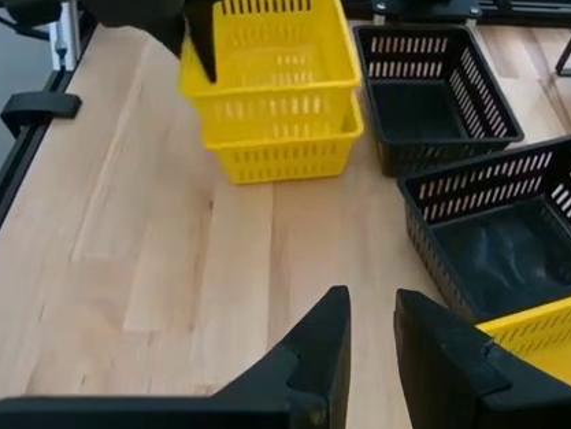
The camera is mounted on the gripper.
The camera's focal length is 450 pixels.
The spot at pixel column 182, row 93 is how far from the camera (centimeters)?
29.0 centimetres
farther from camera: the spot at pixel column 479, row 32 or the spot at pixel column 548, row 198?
the spot at pixel column 479, row 32
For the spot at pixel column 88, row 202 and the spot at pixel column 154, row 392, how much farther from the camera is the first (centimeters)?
9.2 centimetres
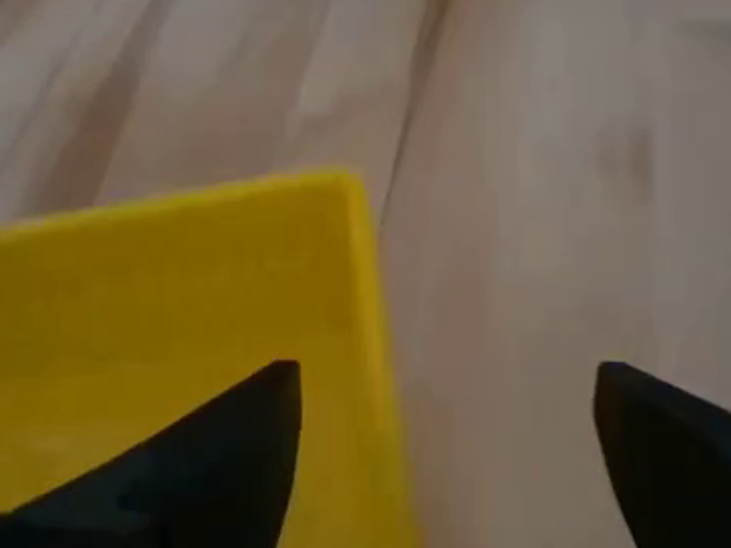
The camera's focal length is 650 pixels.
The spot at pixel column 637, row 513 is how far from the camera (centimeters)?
9.0 centimetres
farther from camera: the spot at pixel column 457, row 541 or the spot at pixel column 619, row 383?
the spot at pixel column 457, row 541
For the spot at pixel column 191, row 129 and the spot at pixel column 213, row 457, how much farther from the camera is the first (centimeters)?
19.9 centimetres
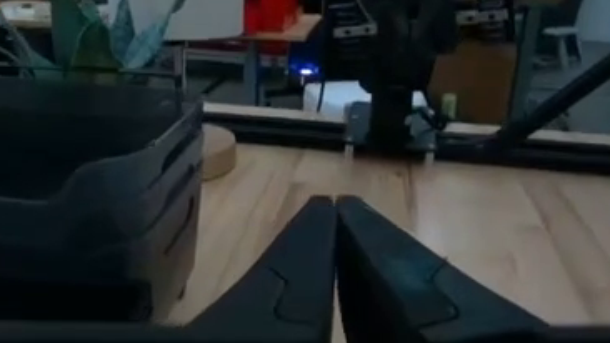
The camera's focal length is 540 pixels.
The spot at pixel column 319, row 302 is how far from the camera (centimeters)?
6.6 centimetres
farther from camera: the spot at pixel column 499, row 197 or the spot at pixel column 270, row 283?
the spot at pixel column 499, row 197
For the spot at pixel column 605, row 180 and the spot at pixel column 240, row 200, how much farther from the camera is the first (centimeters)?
11.1 centimetres
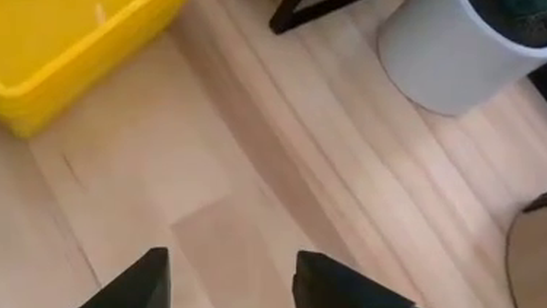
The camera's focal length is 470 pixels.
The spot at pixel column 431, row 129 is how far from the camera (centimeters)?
36.4 centimetres
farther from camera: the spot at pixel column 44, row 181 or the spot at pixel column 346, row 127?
the spot at pixel column 346, row 127
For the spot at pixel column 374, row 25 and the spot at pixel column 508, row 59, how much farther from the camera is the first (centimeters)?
7.7 centimetres
